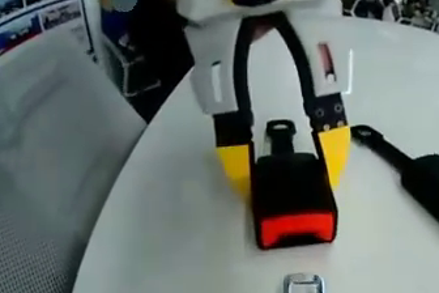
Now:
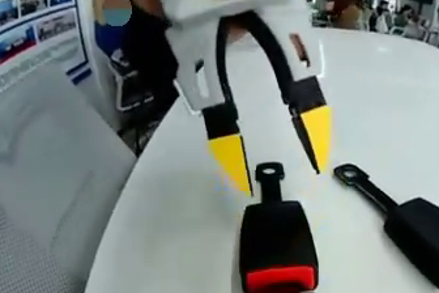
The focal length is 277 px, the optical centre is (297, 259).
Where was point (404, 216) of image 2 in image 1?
[421, 169]
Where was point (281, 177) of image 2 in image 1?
[293, 133]
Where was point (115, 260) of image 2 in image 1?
[119, 215]
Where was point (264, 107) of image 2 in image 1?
[275, 79]
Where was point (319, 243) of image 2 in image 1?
[337, 192]
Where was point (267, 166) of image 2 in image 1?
[278, 123]
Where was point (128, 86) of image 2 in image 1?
[135, 72]
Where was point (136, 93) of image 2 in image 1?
[143, 79]
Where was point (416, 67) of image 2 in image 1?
[425, 51]
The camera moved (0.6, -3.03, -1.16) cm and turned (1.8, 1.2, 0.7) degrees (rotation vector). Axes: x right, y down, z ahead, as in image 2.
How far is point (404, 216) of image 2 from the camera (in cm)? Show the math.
Match in image 1: (421, 169)
Lens distortion: too large to triangulate
Depth ≈ 20.4 cm
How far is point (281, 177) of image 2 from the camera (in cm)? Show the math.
Match in image 1: (293, 133)
Lens distortion: too large to triangulate
Depth ≈ 26.3 cm
